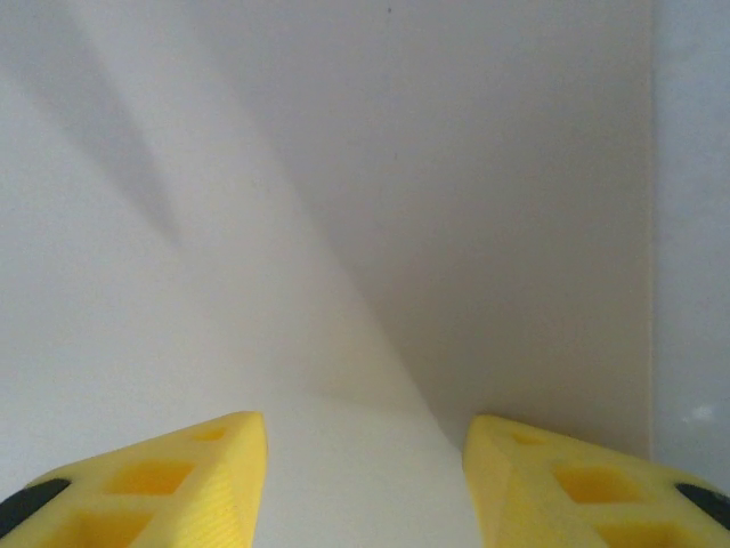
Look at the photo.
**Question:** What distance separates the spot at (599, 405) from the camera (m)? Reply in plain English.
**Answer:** Relative to the camera, the spot at (599, 405) sits at a depth of 0.079 meters.

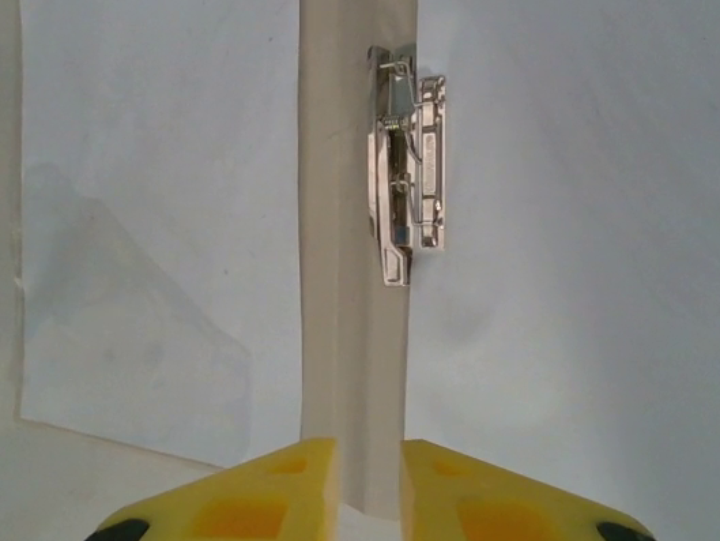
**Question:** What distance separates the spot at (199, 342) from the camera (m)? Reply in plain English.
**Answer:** Relative to the camera, the spot at (199, 342) sits at a depth of 0.279 meters.

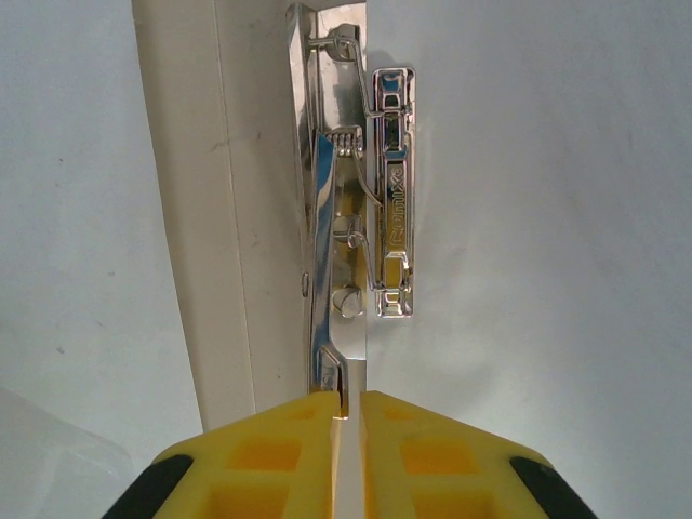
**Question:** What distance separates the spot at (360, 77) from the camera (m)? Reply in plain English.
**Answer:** Relative to the camera, the spot at (360, 77) sits at a depth of 0.103 meters.

